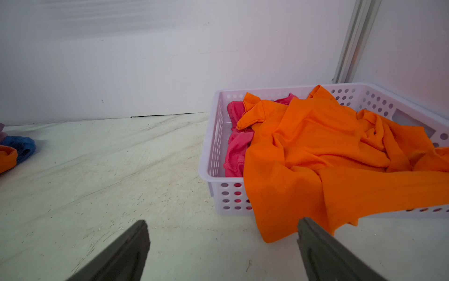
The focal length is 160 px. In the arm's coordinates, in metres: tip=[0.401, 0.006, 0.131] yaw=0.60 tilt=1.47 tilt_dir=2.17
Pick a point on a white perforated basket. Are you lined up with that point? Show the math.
White perforated basket: pixel (211, 156)
Going straight down, the gripper lands: below the image
Gap right in the image ≈ -0.018 m
Gap up in the image ≈ 0.110 m
Image right, in the arm's axes = (cos(yaw), sin(yaw)) = (cos(0.60), sin(0.60)) = (0.825, 0.565)
Image up, in the arm's axes = (-sin(yaw), cos(yaw)) = (-0.565, 0.825)
Move = gap right · image right + gap up · image up = -0.018 · (0.825, 0.565) + 0.110 · (-0.565, 0.825) = (-0.077, 0.081) m
Target = tip + move = (0.401, 0.006) + (-0.077, 0.081) = (0.324, 0.087) m
Distance to move = √((-0.077)² + 0.081²) = 0.112 m
Lined up (within 0.02 m)? 0.112 ≥ 0.02, so no
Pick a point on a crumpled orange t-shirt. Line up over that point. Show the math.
Crumpled orange t-shirt: pixel (316, 146)
Going straight down, the gripper lands: below the image
Gap right in the image ≈ 0.135 m
Gap up in the image ≈ 0.137 m
Image right, in the arm's axes = (cos(yaw), sin(yaw)) = (cos(0.60), sin(0.60)) = (0.825, 0.565)
Image up, in the arm's axes = (-sin(yaw), cos(yaw)) = (-0.565, 0.825)
Move = gap right · image right + gap up · image up = 0.135 · (0.825, 0.565) + 0.137 · (-0.565, 0.825) = (0.034, 0.189) m
Target = tip + move = (0.401, 0.006) + (0.034, 0.189) = (0.435, 0.195) m
Distance to move = √(0.034² + 0.189²) = 0.192 m
Lined up before moving (within 0.02 m)? 0.192 ≥ 0.02, so no
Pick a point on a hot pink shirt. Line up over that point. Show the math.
Hot pink shirt: pixel (235, 150)
Going straight down, the gripper lands: below the image
Gap right in the image ≈ 0.016 m
Gap up in the image ≈ 0.135 m
Image right, in the arm's axes = (cos(yaw), sin(yaw)) = (cos(0.60), sin(0.60)) = (0.825, 0.565)
Image up, in the arm's axes = (-sin(yaw), cos(yaw)) = (-0.565, 0.825)
Move = gap right · image right + gap up · image up = 0.016 · (0.825, 0.565) + 0.135 · (-0.565, 0.825) = (-0.063, 0.120) m
Target = tip + move = (0.401, 0.006) + (-0.063, 0.120) = (0.338, 0.126) m
Distance to move = √((-0.063)² + 0.120²) = 0.136 m
Lined up before moving (within 0.02 m)? 0.136 ≥ 0.02, so no
